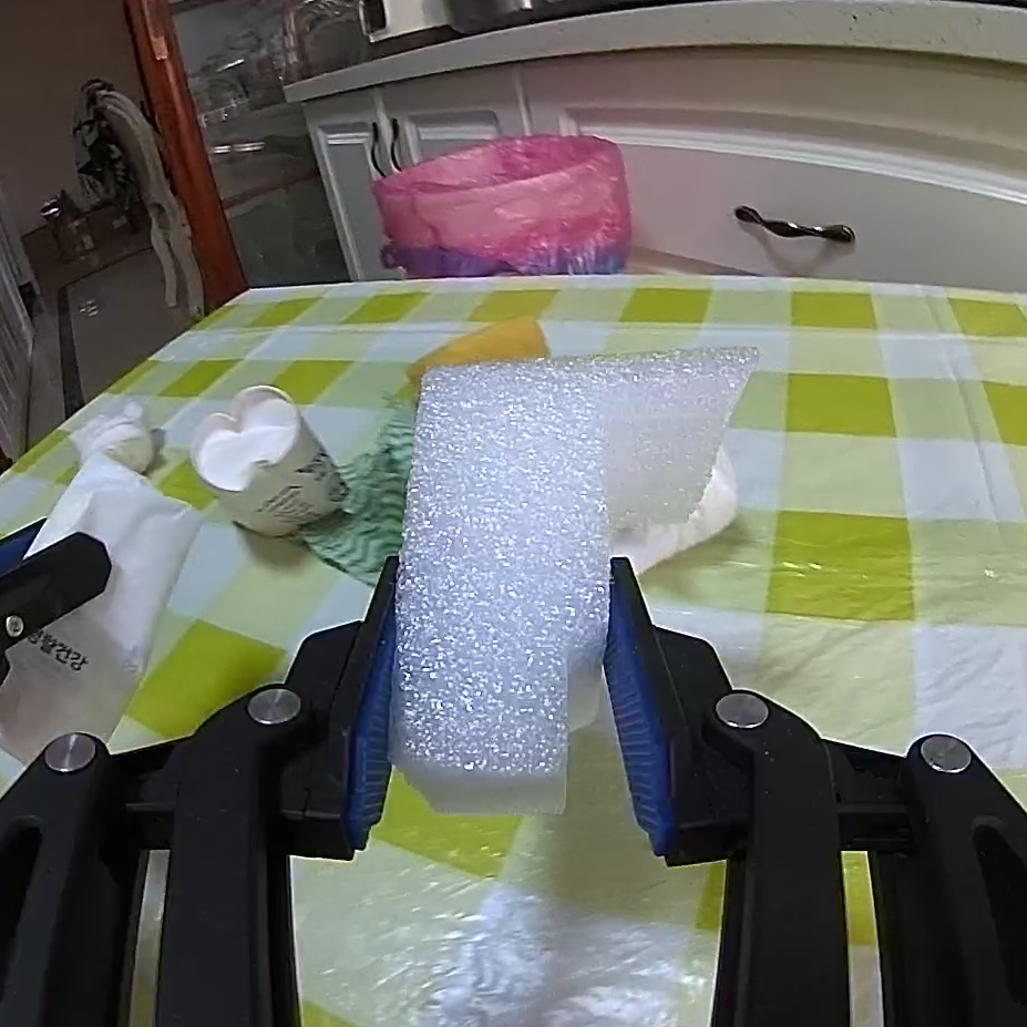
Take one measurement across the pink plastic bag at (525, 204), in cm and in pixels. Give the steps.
Real size ≈ 22.8 cm
Opposite edges: (379, 208), (627, 202)
Size in pixels = √((627 - 379)² + (208 - 202)²) = 248 px
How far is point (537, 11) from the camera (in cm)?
105.2
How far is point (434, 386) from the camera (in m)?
0.136
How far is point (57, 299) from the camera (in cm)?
387.0
